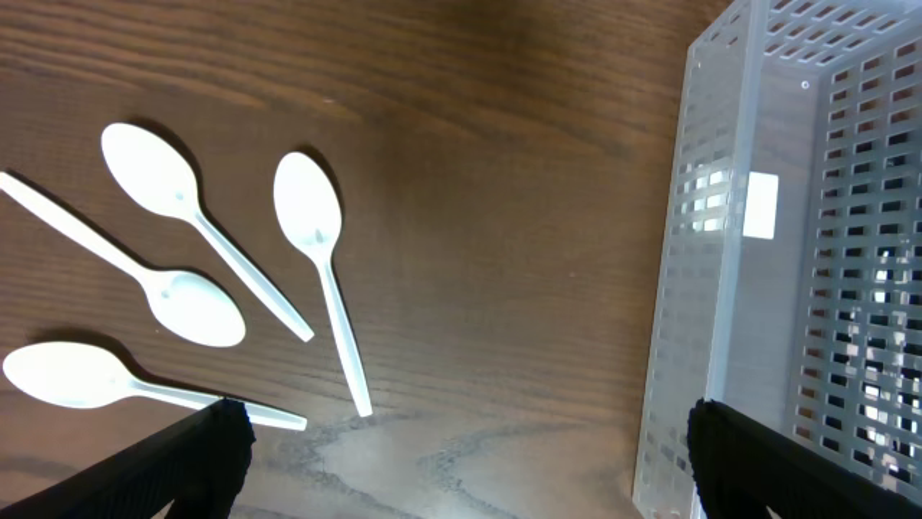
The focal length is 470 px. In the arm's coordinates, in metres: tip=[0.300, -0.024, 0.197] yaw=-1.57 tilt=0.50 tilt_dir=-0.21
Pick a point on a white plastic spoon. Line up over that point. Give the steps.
White plastic spoon: at (151, 172)
Spot straight below the gripper: (423, 323)
Gap right in the picture ≈ -0.166 m
Gap up in the picture ≈ 0.091 m
Picture right, in the arm's axes = (cos(yaw), sin(yaw)) = (cos(-1.57), sin(-1.57)) = (0.001, -1.000)
Picture up, in the arm's axes = (-sin(yaw), cos(yaw)) = (1.000, 0.001)
Move = gap right * picture right + gap up * picture up = -0.166 * (0.001, -1.000) + 0.091 * (1.000, 0.001) = (0.091, 0.166) m
New position = tip + move = (0.300, -0.024) + (0.091, 0.166) = (0.391, 0.142) m
Length of the move = sqrt(0.091^2 + 0.166^2) = 0.189 m
Lined up already (within 0.02 m)? 0.189 >= 0.02, so no
